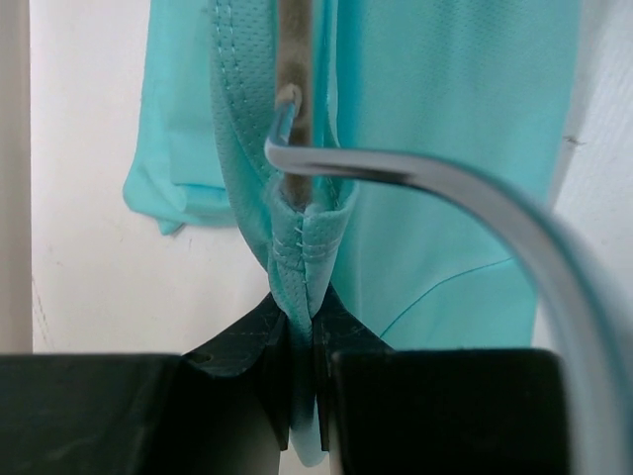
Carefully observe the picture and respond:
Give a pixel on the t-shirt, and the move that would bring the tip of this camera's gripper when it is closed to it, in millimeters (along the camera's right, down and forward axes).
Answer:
(445,148), offset (75, -68, 63)

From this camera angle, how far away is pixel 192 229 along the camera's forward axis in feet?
1.083

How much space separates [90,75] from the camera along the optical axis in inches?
14.55

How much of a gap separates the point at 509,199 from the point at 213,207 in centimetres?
19.8

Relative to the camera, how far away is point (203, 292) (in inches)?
13.21

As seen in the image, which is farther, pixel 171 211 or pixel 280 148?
pixel 171 211

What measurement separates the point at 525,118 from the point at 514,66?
2.6cm

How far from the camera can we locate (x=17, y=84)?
17.50 inches

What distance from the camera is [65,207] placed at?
0.430m

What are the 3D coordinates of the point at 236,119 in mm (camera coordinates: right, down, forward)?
(-21, -31, 98)

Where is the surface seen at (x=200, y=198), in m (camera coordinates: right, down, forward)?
(-0.089, -0.033, 0.289)

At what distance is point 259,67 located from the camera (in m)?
0.093

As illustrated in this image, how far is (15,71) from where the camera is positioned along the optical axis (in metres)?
0.440

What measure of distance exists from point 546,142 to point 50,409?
0.723 feet

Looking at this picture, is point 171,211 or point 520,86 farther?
point 171,211

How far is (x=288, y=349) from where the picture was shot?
0.102 m

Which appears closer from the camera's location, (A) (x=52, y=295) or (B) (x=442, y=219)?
(B) (x=442, y=219)

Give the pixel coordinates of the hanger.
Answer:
[294,50]

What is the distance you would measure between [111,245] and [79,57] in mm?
186
